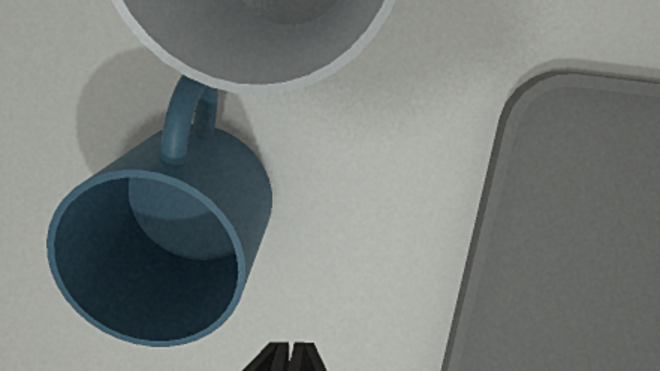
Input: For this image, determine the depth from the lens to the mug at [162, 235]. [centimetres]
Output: 28.8 cm
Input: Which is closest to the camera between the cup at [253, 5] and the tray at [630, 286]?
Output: the cup
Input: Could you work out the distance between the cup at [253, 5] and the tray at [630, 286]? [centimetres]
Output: 25.3 cm
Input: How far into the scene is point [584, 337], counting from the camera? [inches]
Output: 11.9 in
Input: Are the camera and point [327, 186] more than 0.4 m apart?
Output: no
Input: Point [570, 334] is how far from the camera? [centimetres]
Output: 30.1 cm
